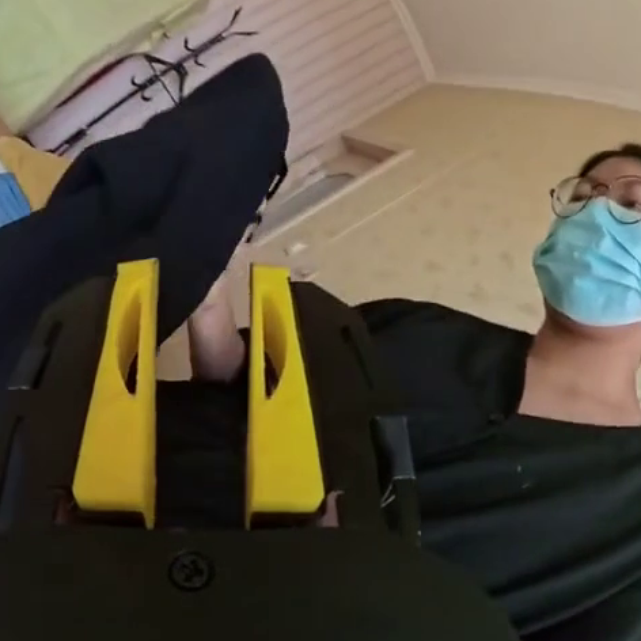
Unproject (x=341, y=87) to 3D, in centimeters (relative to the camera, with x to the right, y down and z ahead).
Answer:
(23.5, -164.1, 246.9)

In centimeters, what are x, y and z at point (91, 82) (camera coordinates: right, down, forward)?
(-130.7, -144.4, 171.6)

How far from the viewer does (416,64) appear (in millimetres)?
2606

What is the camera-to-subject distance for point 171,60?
1.891m

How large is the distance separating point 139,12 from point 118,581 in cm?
239.3

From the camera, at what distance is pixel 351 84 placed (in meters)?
2.484

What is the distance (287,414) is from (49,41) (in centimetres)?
235.3

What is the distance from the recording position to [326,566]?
0.176 feet

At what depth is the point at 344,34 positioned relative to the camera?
2.245 m

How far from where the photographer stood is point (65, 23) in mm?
1299

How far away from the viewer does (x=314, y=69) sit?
2.314 m

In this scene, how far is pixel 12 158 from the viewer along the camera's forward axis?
672mm

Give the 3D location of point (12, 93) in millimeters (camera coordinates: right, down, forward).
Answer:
(-1588, -1226, 1345)

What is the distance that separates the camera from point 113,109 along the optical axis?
189.2 centimetres

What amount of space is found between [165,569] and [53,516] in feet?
0.079
